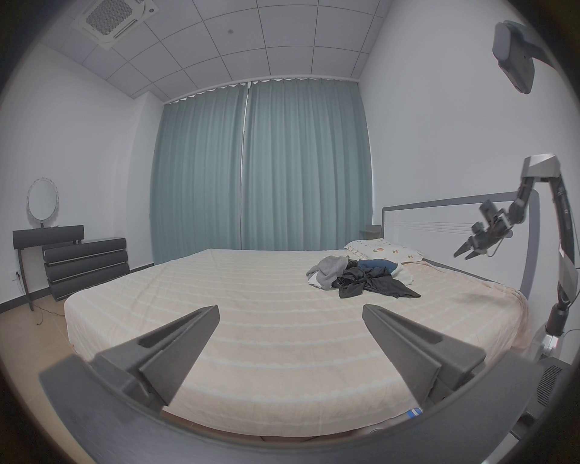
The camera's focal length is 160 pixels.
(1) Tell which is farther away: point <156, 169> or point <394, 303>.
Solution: point <156, 169>
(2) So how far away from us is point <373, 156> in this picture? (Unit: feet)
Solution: 6
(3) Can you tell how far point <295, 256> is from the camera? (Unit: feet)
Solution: 4
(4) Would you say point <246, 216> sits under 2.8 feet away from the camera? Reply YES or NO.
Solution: NO.
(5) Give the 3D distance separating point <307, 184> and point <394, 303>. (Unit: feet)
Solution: 5
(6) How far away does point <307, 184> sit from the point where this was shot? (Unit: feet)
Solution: 6
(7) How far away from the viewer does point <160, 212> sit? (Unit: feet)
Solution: 7
